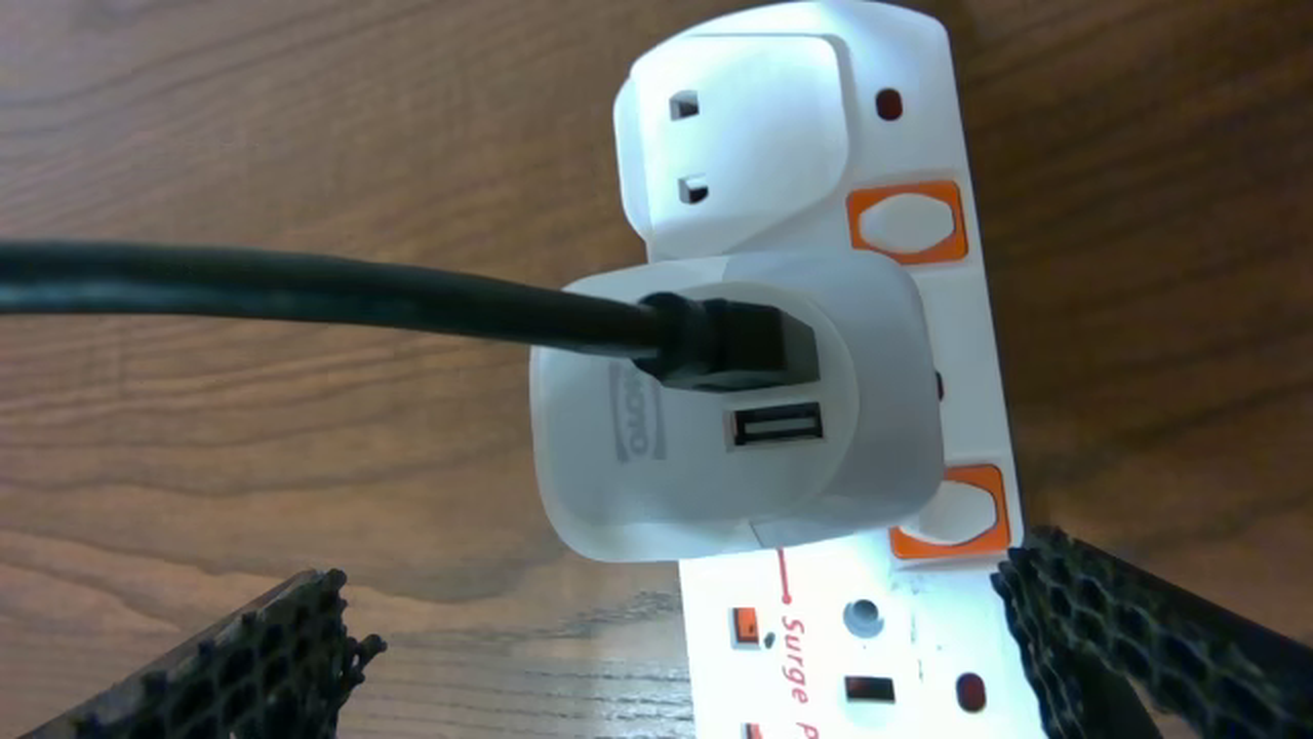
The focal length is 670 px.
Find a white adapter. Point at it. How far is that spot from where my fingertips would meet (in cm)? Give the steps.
Where the fingertips would meet: at (648, 611), depth ≈ 9.5 cm
White adapter: at (686, 473), depth ≈ 10.4 cm
Ahead = object depth - fingertip depth = 10.4 - 9.5 = 0.9 cm
Right of the fingertips ≈ 0.6 cm
Down from the fingertips ≈ -1.8 cm
Distance = √(ahead² + right² + down²) = √(0.9² + 0.6² + (-1.8)²) = 2.1 cm
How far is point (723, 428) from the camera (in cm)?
10.3
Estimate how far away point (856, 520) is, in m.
0.10
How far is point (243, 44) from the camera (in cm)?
23.1
